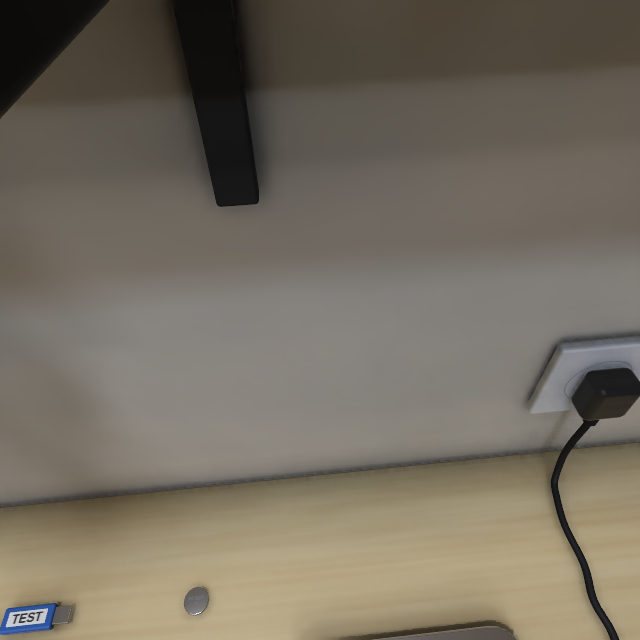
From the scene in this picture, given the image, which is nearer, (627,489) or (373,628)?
(373,628)

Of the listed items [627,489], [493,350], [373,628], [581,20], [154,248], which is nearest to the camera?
[581,20]

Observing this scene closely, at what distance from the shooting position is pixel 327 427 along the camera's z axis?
1.286 feet

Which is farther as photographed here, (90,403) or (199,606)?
(199,606)

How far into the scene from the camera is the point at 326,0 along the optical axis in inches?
6.79

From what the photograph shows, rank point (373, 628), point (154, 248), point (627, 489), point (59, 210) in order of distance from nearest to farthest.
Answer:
point (59, 210) < point (154, 248) < point (373, 628) < point (627, 489)

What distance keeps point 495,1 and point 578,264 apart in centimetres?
16.4

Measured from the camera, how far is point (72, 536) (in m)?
0.416

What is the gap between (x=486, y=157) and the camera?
0.737 ft

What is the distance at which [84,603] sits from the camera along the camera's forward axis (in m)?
0.379

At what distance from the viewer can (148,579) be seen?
389 millimetres

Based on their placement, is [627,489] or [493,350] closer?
[493,350]

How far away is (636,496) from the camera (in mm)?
425

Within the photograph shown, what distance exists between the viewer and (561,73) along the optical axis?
19.9 cm

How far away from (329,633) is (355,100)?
0.375 m

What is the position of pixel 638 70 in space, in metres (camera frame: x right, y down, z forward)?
(0.139, -0.109, 0.202)

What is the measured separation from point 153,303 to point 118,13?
148 millimetres

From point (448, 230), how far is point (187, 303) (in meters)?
0.157

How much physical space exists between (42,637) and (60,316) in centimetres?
27.5

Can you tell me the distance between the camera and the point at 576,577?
1.249ft

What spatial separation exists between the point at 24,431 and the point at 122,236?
8.45 inches

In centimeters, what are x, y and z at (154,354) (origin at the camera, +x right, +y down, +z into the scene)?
(-11.0, 2.3, 30.5)

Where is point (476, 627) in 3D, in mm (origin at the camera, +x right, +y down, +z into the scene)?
(117, 230, 345)
